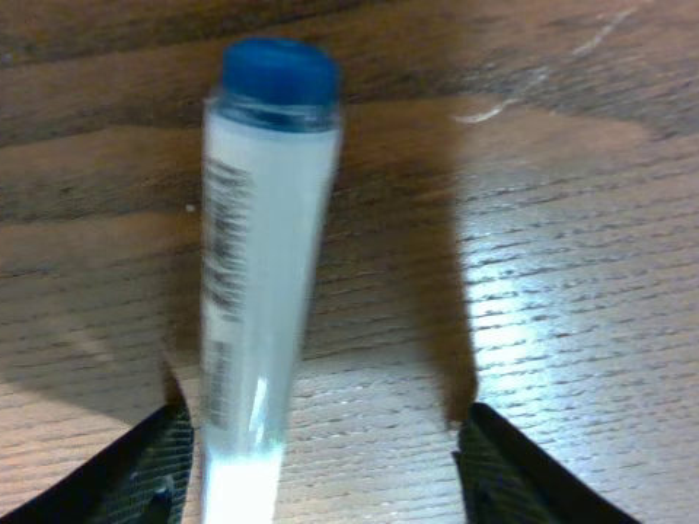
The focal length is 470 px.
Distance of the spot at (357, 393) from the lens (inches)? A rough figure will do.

Roughly 4 in

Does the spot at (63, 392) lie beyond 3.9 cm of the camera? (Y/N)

Y

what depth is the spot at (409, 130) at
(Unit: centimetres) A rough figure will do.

Roughly 7 cm

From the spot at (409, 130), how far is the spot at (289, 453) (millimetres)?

Roughly 72 mm

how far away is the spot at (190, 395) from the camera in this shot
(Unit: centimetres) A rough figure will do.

Roughly 9 cm

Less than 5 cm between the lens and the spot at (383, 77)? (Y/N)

N

